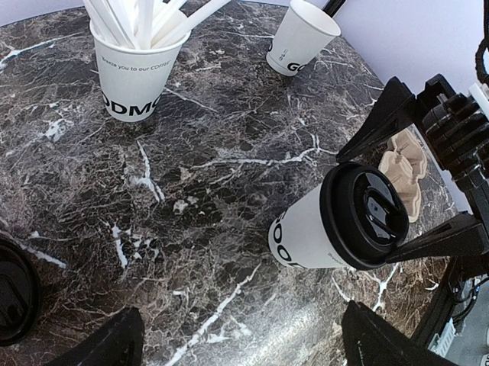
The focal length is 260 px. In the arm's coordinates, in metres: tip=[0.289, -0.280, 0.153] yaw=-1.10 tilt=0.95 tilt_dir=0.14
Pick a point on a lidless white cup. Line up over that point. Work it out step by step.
Lidless white cup: pixel (306, 30)
Going straight down, the gripper lands at: (178, 311)
Gap right in the image ≈ 0.121 m
Gap up in the image ≈ 0.339 m
Image right, in the arm's axes = (cos(yaw), sin(yaw)) = (cos(-1.10), sin(-1.10)) = (0.454, -0.891)
Image up, in the arm's axes = (-sin(yaw), cos(yaw)) = (0.891, 0.454)
Move = gap right × image right + gap up × image up = 0.121 × (0.454, -0.891) + 0.339 × (0.891, 0.454) = (0.357, 0.046) m
Target = tip + move = (0.289, -0.280) + (0.357, 0.046) = (0.646, -0.234) m
Distance to move = √(0.357² + 0.046²) = 0.360 m
Lined up already (within 0.02 m)? 0.360 ≥ 0.02, so no
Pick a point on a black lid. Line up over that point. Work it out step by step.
Black lid: pixel (365, 223)
Going straight down, the gripper lands at: (178, 311)
Gap right in the image ≈ 0.102 m
Gap up in the image ≈ 0.057 m
Image right, in the arm's axes = (cos(yaw), sin(yaw)) = (cos(-1.10), sin(-1.10)) = (0.454, -0.891)
Image up, in the arm's axes = (-sin(yaw), cos(yaw)) = (0.891, 0.454)
Move = gap right × image right + gap up × image up = 0.102 × (0.454, -0.891) + 0.057 × (0.891, 0.454) = (0.097, -0.065) m
Target = tip + move = (0.289, -0.280) + (0.097, -0.065) = (0.386, -0.345) m
Distance to move = √(0.097² + (-0.065)²) = 0.117 m
Lined up already (within 0.02 m)? 0.117 ≥ 0.02, so no
